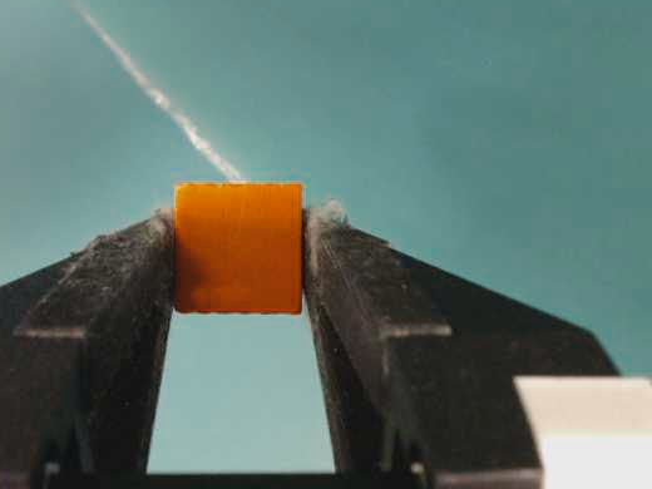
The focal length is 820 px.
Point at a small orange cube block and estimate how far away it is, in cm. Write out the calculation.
Position in the image: (238, 231)
Edge pixels: (238, 183), (238, 311)
Apparent span = 311 − 183 = 128 px
True span ≈ 2.2 cm
Distance from the camera = focal length × true span ÷ apparent span = 820 × 2.2 ÷ 128 = 14.1 cm
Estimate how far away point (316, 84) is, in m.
0.315
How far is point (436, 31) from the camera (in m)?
0.307
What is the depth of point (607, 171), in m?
0.290
